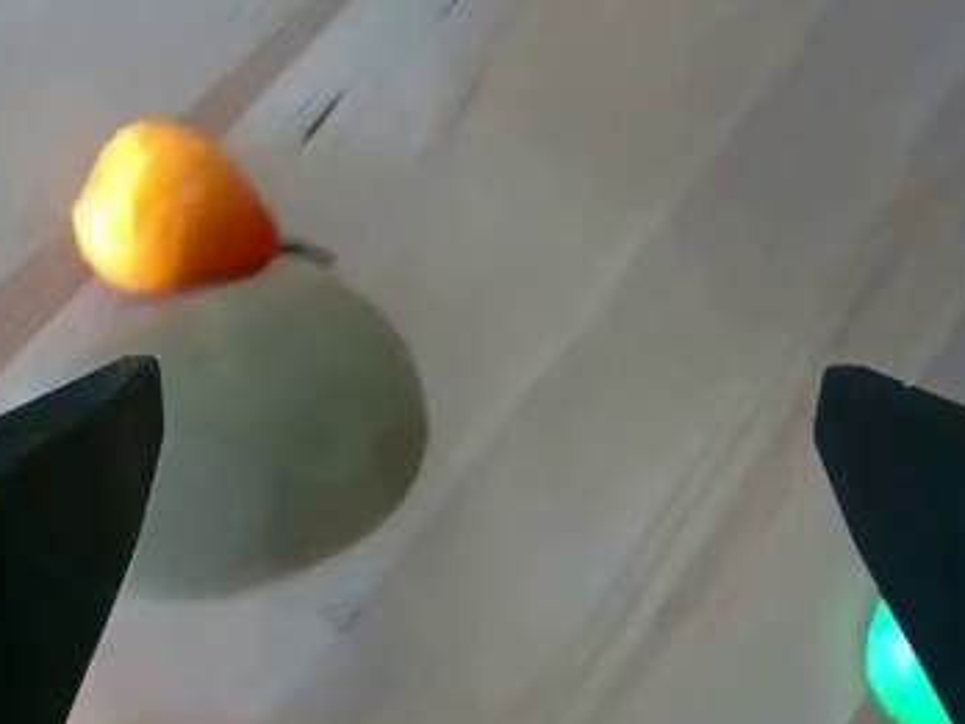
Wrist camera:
the small orange fruit @ <176, 209> sideways correction (millimeters; count right as positive):
-50
shift to point the gripper at the pale olive round fruit @ <275, 431> (millimeters; count right and down as positive):
[-31, +17]
forward distance from the jaw tips along the approach axis to the small orange fruit @ <176, 209> (millimeters):
50
